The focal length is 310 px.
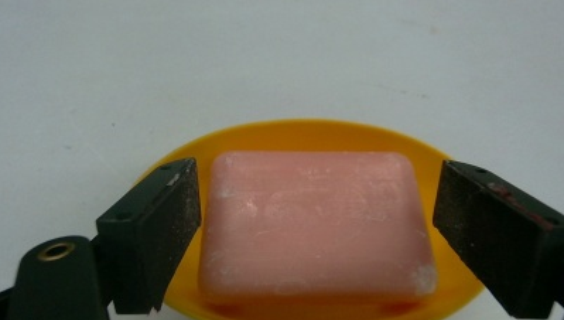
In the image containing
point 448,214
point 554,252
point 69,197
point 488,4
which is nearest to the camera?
point 554,252

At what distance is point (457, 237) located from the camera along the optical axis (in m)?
0.084

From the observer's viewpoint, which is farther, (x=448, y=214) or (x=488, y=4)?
(x=488, y=4)

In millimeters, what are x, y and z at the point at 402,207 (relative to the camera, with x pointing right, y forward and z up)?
(34, 87, -14)

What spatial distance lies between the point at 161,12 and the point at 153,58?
51 millimetres

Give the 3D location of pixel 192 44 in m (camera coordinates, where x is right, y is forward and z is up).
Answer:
(-0.064, 0.220, 0.083)

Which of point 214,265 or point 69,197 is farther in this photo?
point 69,197

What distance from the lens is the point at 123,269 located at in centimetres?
6.4

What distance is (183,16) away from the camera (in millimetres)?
235

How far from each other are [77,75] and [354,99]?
0.183 metres

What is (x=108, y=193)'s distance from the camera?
163 mm

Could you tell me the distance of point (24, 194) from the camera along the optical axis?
162mm

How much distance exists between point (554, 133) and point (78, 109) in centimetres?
29.7

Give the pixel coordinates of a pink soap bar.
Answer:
(315, 223)

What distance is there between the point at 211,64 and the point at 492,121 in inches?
7.40

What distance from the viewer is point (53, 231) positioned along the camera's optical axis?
15.3 centimetres

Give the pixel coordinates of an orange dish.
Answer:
(320,133)

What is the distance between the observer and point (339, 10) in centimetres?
24.2

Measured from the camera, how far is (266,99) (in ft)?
0.643
